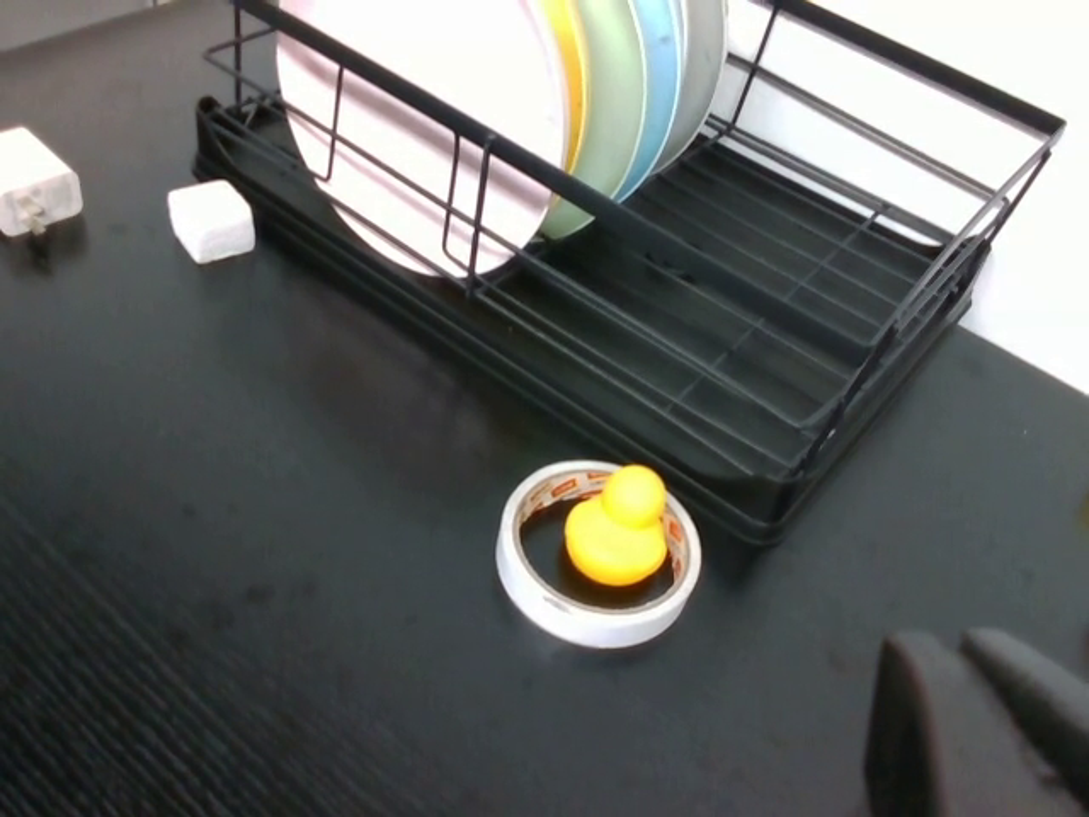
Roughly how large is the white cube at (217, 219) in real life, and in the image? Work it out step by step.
Actual size ≈ 4.2 cm
Opposite edges: (174, 230), (250, 211)
Size in pixels = sqrt((250 - 174)^2 + (230 - 211)^2) = 78 px
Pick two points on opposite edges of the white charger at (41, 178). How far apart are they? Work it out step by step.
Actual size ≈ 5.1 cm
Opposite edges: (41, 142), (41, 234)
Size in pixels = 234 - 142 = 92 px
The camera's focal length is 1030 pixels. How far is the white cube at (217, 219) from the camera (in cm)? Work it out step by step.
Distance from the camera = focal length * actual size / size in pixels = 1030 * 4.2 / 78 = 55.5 cm
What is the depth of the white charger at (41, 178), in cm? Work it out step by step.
Distance from the camera = focal length * actual size / size in pixels = 1030 * 5.1 / 92 = 57.1 cm
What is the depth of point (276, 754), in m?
0.387
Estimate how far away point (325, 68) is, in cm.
56.1
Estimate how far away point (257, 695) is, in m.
0.403
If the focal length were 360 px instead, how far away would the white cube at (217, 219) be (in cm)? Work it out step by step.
Distance from the camera = focal length * actual size / size in pixels = 360 * 4.2 / 78 = 19.4 cm
